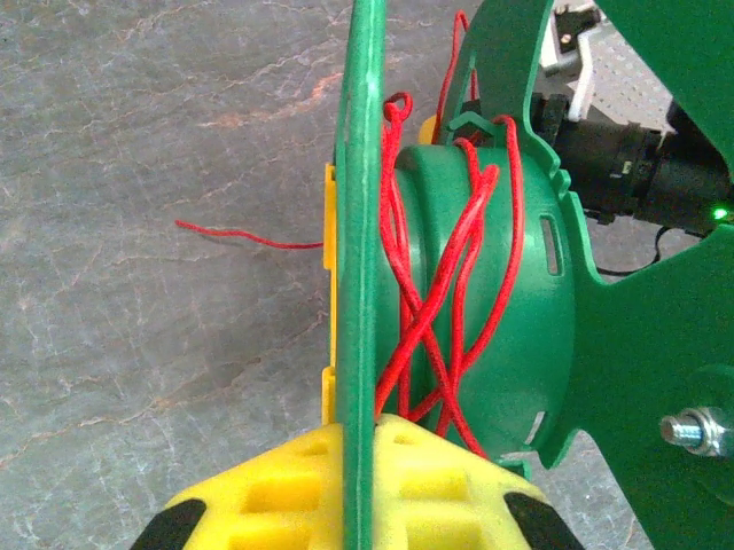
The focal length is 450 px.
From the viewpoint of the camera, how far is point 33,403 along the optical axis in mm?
279

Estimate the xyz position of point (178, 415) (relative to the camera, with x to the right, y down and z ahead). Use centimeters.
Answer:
(-12.3, 9.4, 30.2)

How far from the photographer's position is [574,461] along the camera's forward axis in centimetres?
38.4

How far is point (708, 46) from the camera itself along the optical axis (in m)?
0.096

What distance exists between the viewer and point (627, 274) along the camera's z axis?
428mm

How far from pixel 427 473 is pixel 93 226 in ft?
1.012

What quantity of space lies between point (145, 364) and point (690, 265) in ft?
0.998

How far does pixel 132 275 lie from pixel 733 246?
31.7cm

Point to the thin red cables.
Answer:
(453, 285)

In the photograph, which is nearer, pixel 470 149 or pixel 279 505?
pixel 279 505

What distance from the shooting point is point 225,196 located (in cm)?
33.2

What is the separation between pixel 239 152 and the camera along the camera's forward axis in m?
0.340

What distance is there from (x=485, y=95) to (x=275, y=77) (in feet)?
0.798

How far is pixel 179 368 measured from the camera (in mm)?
306

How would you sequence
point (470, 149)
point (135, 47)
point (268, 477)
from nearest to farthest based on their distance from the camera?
point (268, 477)
point (470, 149)
point (135, 47)

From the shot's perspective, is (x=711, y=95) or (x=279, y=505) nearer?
(x=279, y=505)

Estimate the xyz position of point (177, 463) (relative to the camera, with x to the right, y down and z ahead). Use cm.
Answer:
(-12.2, 12.5, 29.8)

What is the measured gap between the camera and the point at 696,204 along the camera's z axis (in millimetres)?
257
